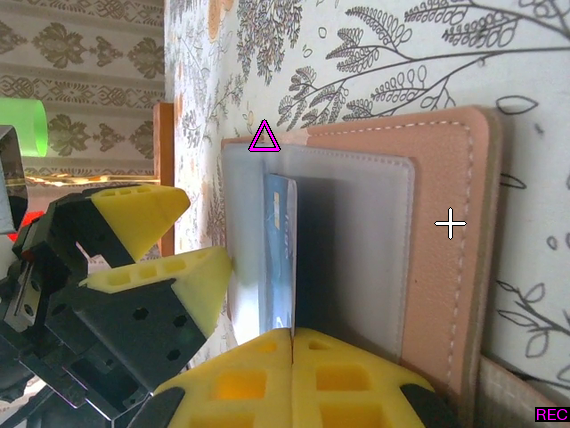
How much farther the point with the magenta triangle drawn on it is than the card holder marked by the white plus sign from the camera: 9.1 centimetres.
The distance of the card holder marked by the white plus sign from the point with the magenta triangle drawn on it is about 10.6 centimetres.
